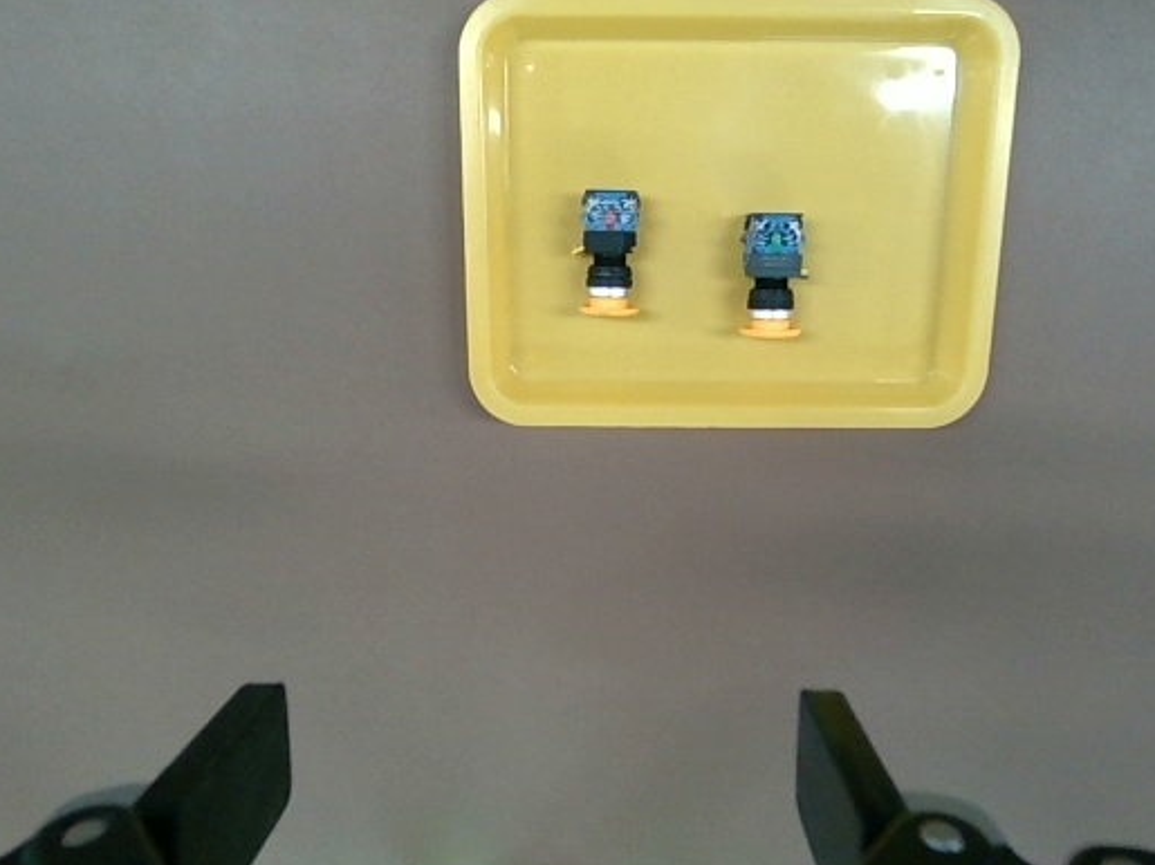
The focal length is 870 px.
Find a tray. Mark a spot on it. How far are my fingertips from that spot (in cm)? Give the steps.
Where the fingertips would meet: pixel (551, 709), depth ≈ 16.4 cm
Tray: pixel (851, 110), depth ≈ 54.9 cm
Forward = object depth - fingertip depth = 54.9 - 16.4 = 38.5 cm
Right of the fingertips ≈ 16.4 cm
Down from the fingertips ≈ -23.9 cm
Distance = √(forward² + right² + down²) = √(38.5² + 16.4² + (-23.9)²) = 48.2 cm
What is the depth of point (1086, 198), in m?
0.56
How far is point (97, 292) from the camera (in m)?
0.58
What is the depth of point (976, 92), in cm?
53.4
